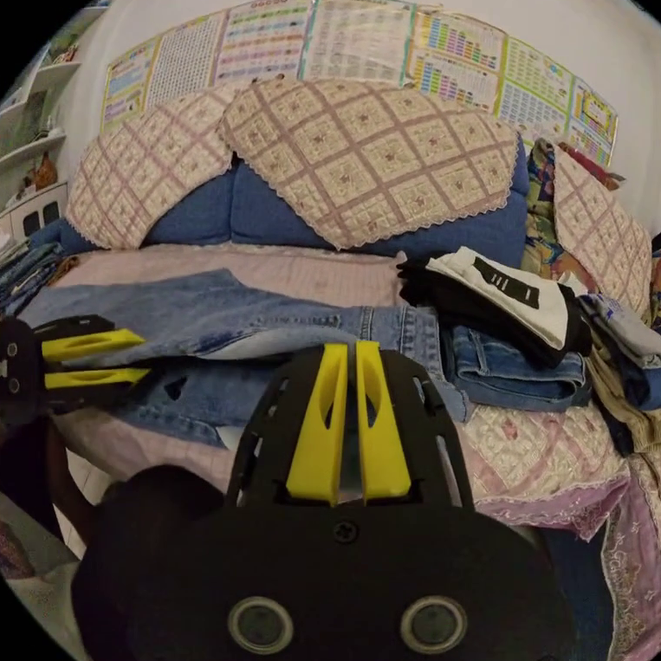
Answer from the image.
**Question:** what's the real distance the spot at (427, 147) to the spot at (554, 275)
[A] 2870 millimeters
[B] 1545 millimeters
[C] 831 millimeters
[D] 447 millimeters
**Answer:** C

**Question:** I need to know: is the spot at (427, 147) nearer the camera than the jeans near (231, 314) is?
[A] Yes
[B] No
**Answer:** B

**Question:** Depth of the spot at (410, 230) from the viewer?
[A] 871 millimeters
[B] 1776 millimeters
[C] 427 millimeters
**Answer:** A

